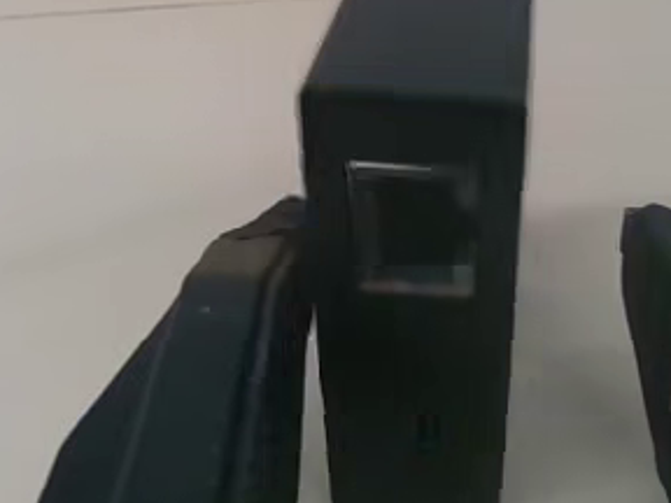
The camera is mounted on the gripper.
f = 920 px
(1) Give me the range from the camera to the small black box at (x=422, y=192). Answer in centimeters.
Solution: 8.1 centimeters
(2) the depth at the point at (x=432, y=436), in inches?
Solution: 4.0 inches
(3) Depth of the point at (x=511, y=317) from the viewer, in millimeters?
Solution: 88 millimeters
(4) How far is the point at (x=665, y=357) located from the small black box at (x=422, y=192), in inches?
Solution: 1.1 inches
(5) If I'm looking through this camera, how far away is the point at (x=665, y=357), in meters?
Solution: 0.085 meters
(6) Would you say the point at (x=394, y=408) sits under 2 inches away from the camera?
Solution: no
